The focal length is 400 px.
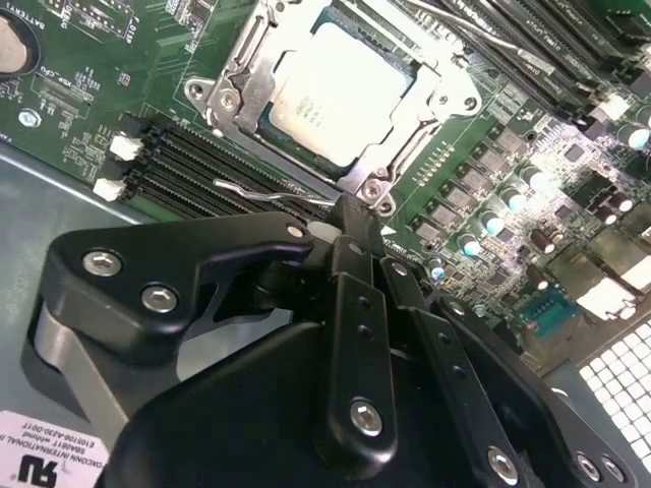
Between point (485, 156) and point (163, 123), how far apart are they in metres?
0.13

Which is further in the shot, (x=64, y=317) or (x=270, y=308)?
(x=270, y=308)

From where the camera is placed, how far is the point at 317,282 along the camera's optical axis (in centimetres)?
11.2

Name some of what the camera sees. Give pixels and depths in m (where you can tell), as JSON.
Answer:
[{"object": "cpu", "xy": [342, 94], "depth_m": 0.153}, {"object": "thin wire lever", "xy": [257, 195]}]

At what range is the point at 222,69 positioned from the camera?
0.15 m

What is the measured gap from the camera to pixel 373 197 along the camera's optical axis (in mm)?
178

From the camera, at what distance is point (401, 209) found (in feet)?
0.62

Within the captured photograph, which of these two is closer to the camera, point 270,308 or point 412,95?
point 270,308

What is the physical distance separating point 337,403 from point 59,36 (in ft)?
0.55

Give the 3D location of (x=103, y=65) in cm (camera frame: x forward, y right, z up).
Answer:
(15.4, -8.5, 6.8)

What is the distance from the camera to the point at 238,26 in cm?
14.8

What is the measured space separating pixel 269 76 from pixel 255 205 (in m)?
0.06

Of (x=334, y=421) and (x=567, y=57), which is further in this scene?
(x=567, y=57)

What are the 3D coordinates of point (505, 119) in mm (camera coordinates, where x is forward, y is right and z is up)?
(167, 76, 51)

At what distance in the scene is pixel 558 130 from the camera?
0.17m

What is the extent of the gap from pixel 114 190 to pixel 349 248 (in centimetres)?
10.4

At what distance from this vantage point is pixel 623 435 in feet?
0.54

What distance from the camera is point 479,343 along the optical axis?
0.11m
